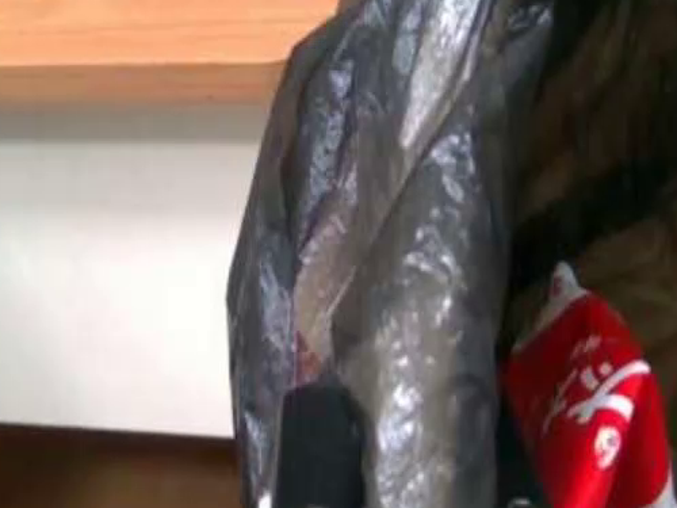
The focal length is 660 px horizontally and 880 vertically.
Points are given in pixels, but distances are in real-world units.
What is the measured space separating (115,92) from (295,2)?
86mm

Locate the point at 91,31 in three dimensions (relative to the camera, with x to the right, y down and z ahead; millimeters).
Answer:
(-99, -66, 271)

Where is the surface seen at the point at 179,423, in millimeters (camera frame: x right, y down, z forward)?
(-86, 69, 350)

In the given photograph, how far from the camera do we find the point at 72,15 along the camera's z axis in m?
0.292

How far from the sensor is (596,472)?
164 mm

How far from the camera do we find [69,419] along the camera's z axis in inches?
14.03

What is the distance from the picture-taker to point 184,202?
27.7 cm

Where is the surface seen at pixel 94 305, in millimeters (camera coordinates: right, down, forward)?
(-116, 19, 310)

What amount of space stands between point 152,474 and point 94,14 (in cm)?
41.5

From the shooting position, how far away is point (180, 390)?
33.6cm

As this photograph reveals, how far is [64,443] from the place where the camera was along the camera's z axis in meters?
0.654

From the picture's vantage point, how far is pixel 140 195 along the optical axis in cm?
27.9

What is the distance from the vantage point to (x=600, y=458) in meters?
0.165

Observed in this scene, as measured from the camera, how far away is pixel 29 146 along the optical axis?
27.6cm
